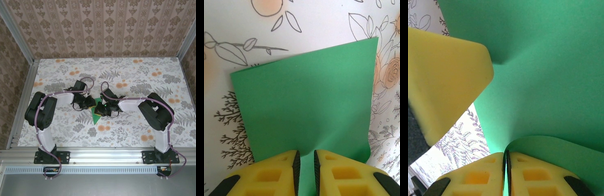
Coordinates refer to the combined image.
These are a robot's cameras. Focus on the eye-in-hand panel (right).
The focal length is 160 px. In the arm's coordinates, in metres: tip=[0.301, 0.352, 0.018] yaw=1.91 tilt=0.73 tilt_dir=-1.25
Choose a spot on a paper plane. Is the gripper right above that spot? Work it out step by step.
Paper plane: at (556, 73)
Going straight down, the gripper lands at: (512, 153)
Error right in the image: about 0.022 m
Error up in the image: about 0.054 m
Image right, in the arm's axes = (cos(yaw), sin(yaw)) = (cos(1.91), sin(1.91)) = (-0.333, 0.943)
Image up, in the arm's axes = (-sin(yaw), cos(yaw)) = (-0.943, -0.333)
Move = error right * image right + error up * image up = 0.022 * (-0.333, 0.943) + 0.054 * (-0.943, -0.333) = (-0.058, 0.003) m
Goal = tip + move = (0.301, 0.352) + (-0.058, 0.003) = (0.243, 0.355) m
Length of the move = sqrt((-0.058)^2 + 0.003^2) = 0.058 m
Lined up (within 0.02 m)? 0.058 >= 0.02, so no
